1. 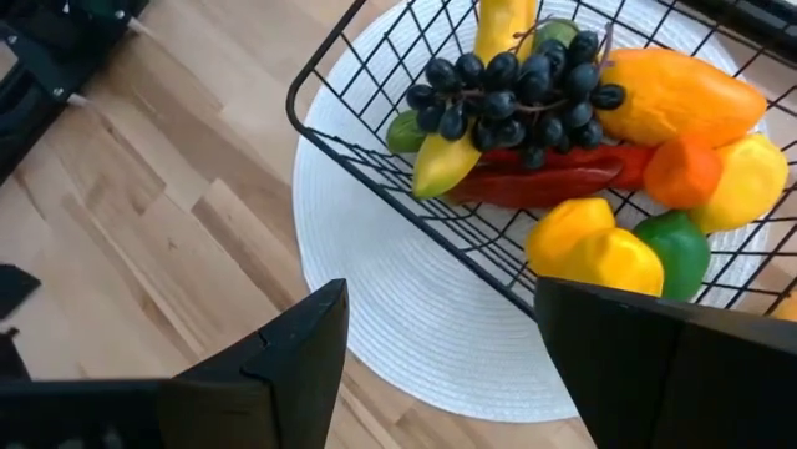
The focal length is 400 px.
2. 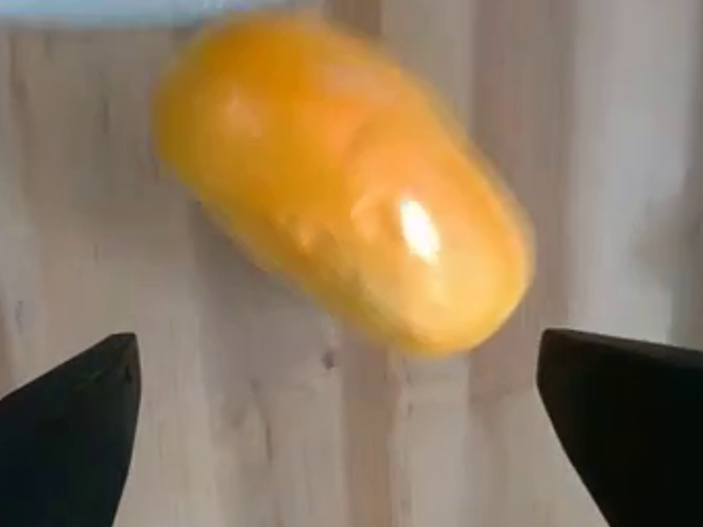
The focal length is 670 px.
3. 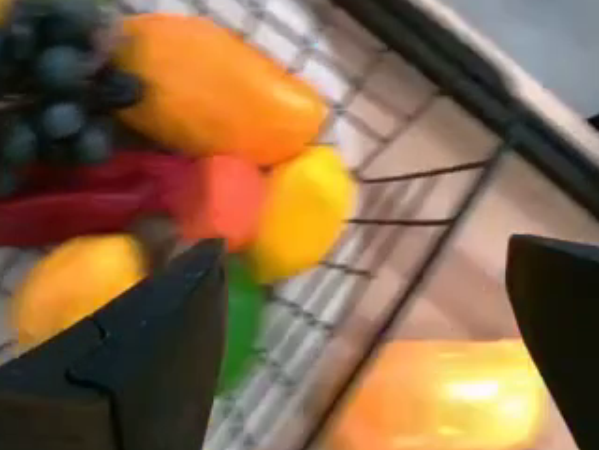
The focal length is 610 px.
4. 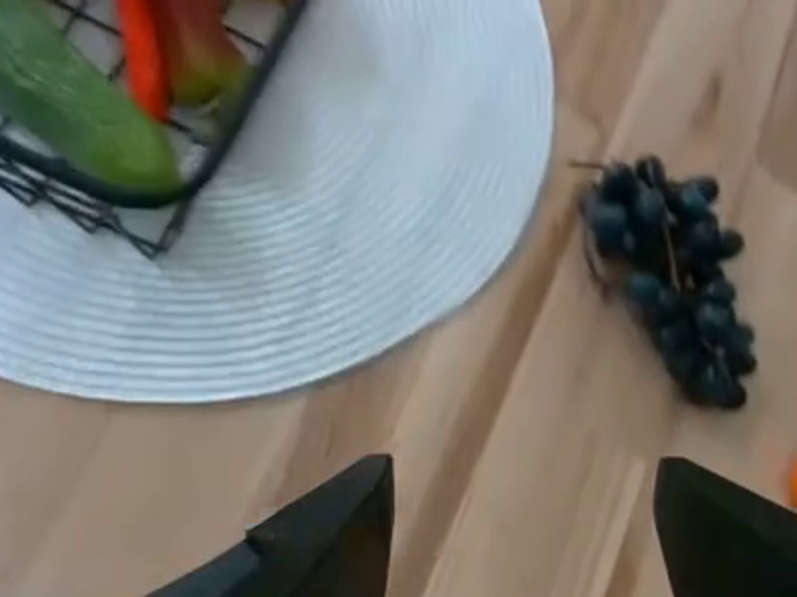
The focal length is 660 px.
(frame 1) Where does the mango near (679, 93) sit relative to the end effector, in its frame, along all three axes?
right 16 centimetres / up 5 centimetres / forward 17 centimetres
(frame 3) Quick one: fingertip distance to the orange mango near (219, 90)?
18 centimetres
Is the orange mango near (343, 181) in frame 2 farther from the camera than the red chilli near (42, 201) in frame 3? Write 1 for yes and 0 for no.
0
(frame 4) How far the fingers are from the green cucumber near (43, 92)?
27 centimetres
